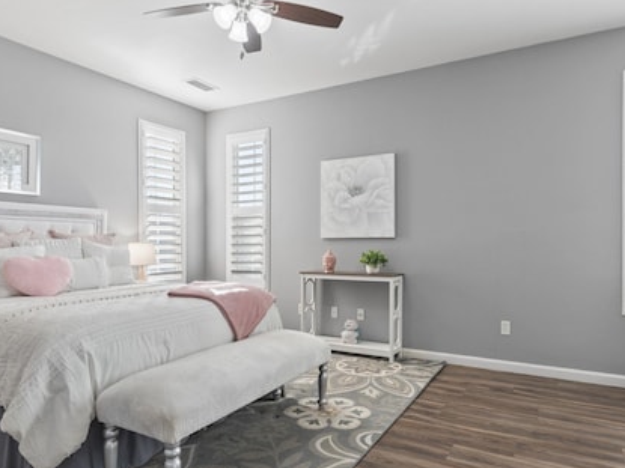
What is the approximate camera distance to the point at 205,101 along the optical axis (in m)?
5.27

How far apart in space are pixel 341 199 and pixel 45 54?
118 inches

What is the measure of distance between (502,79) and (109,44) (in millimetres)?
3380

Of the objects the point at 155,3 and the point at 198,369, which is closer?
the point at 198,369

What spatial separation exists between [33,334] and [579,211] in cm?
382

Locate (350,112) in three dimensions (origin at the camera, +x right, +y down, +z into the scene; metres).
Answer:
(0.40, -1.27, 4.69)

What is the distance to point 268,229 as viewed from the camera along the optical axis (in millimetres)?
5186

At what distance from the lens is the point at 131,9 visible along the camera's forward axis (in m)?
3.29

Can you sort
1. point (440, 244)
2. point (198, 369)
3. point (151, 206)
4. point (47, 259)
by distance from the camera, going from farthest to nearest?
point (151, 206)
point (440, 244)
point (47, 259)
point (198, 369)

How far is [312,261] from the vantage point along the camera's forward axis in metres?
4.90

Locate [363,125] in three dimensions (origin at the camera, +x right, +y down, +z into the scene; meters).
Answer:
(0.53, -1.11, 4.61)

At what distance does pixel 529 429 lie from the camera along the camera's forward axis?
2657 mm

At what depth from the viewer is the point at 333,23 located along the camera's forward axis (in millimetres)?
2758

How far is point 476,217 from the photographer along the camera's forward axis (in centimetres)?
402

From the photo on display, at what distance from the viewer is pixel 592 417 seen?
9.29ft

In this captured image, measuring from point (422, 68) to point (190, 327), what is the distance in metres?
3.27

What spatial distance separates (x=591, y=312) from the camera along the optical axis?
3509 mm

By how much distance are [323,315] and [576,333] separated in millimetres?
2372

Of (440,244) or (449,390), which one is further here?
(440,244)

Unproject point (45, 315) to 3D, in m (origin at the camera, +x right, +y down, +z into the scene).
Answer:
(-1.29, 0.40, 2.17)

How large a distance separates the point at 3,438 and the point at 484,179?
3.83 meters

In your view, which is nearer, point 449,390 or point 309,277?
point 449,390

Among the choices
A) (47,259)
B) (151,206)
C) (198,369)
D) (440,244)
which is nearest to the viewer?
(198,369)
